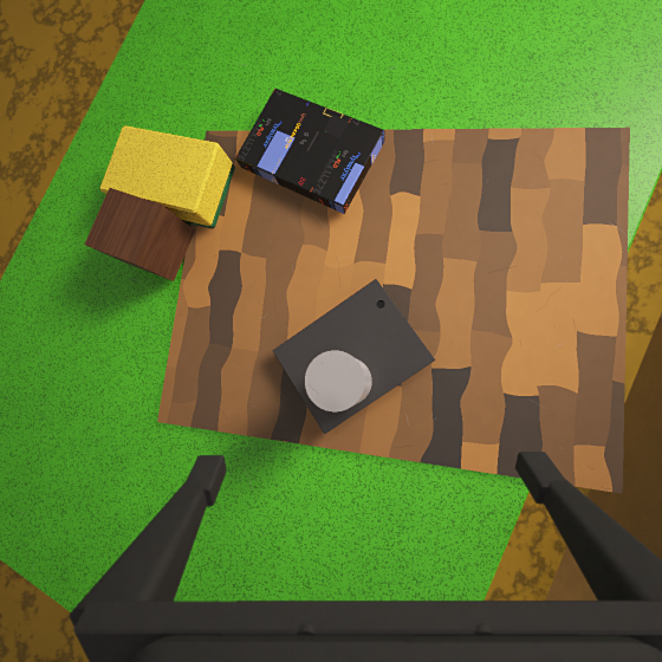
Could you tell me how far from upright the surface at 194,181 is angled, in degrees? 90
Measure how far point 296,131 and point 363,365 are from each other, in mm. 221
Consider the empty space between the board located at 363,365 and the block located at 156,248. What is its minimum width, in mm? 123
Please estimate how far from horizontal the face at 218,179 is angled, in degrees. 90
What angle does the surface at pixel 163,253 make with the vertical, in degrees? 0
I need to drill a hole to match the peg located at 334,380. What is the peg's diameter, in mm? 37
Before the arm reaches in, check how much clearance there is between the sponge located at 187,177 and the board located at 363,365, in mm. 132
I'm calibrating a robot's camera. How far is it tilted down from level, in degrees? 77
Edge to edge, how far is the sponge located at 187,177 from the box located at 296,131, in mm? 6
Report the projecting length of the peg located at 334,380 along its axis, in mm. 69
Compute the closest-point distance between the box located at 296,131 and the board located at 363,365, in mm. 69
